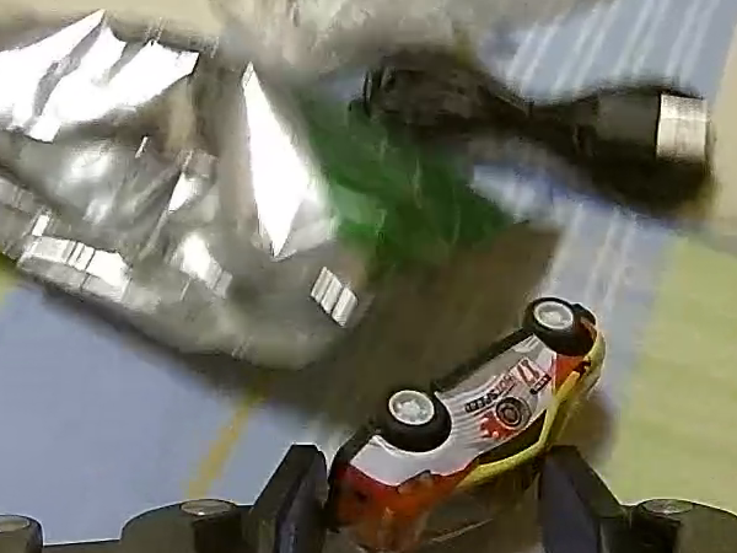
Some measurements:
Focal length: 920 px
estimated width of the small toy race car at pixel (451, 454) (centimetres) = 2.2
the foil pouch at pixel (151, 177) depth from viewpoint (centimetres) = 19.3
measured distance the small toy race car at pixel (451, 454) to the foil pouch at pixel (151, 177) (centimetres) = 9.9
